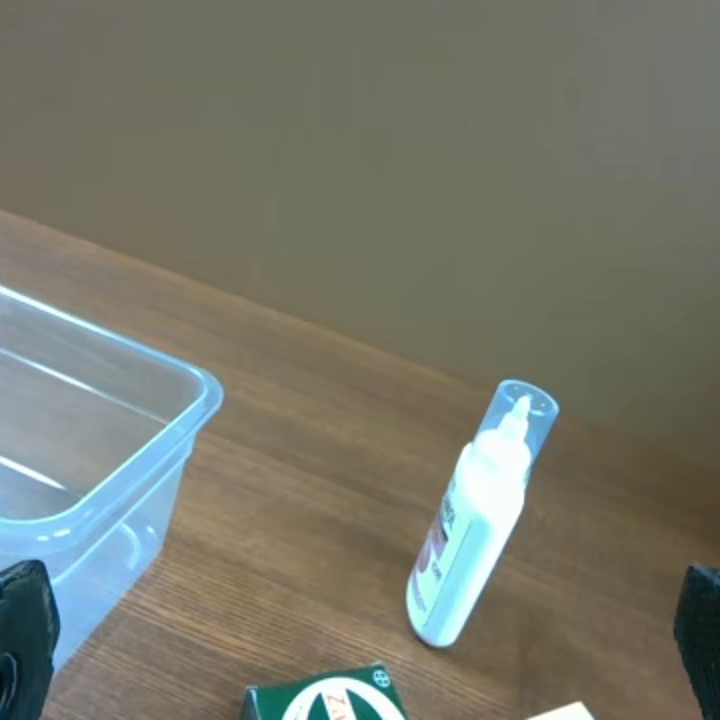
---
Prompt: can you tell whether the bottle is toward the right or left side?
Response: Right

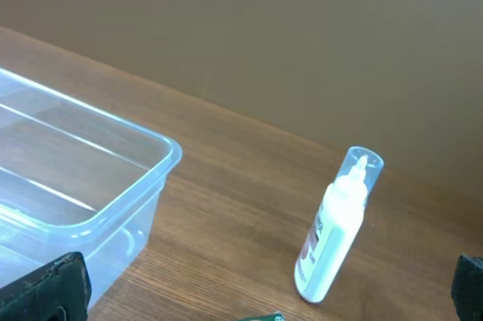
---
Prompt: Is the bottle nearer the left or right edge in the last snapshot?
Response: Right

